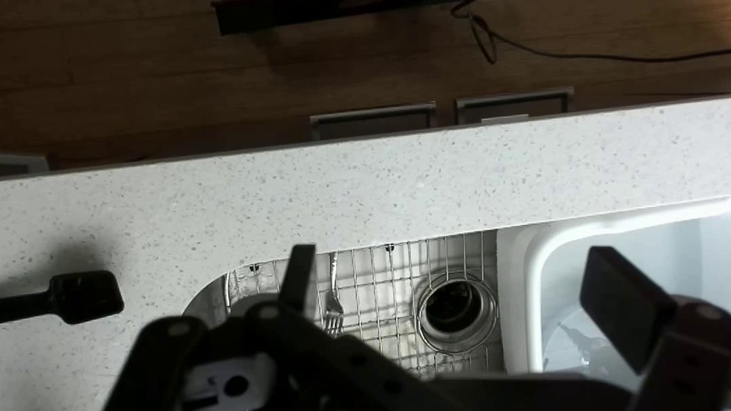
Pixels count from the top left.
I'd like the distance from the camera to point (186, 63). Give it in centimeters. No need to be exact. Write numbers in words.
One hundred thirty centimetres
Calculate the distance from point (713, 228) to point (573, 408). Give it in centimeters. No need to be exact. Write numbers in words.
Sixty-seven centimetres
Estimate how far point (155, 216) lies from point (142, 242) in the physical scene. Give it in centimeters. No need to be exact. Write numbers in words.
Three centimetres
How far off is point (547, 75) from whoever took this picture (centimeters)? No need to be exact. Write numbers in words.
One hundred forty-five centimetres
